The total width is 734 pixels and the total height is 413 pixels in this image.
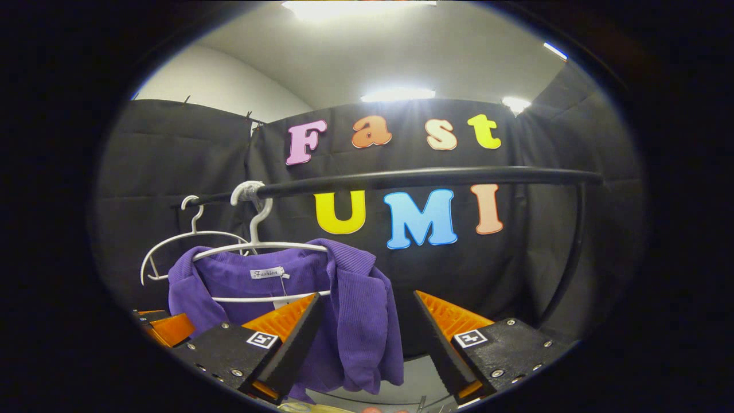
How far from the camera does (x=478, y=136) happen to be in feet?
2.779

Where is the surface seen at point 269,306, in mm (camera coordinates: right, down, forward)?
(-158, 174, 229)

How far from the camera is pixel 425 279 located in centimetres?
88.5

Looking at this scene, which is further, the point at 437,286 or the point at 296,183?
the point at 437,286

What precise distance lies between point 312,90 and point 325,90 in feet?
0.698

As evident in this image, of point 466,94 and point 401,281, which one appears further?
point 466,94

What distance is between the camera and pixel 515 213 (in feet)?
2.583

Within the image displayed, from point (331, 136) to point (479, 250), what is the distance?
113.4 cm

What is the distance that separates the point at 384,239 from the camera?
0.932 meters

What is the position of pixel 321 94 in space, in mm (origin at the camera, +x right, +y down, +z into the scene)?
(-800, -2259, 2495)

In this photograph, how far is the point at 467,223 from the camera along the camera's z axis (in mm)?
846

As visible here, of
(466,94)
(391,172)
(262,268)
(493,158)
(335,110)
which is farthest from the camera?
(466,94)

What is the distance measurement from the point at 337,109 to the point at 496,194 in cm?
111.6

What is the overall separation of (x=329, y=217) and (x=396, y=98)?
93.2cm

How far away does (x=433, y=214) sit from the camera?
2.877 feet

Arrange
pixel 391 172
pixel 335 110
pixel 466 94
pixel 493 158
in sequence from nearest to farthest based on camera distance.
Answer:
pixel 391 172 < pixel 493 158 < pixel 335 110 < pixel 466 94

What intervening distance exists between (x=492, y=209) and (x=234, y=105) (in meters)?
2.733

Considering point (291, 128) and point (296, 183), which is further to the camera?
point (291, 128)

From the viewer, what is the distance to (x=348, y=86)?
2316 millimetres

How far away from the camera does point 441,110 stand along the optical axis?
0.901 metres

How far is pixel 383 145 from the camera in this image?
96.5 centimetres

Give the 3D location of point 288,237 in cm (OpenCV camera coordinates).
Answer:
(-48.6, 18.7, 104.5)

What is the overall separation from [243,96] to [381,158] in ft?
7.047
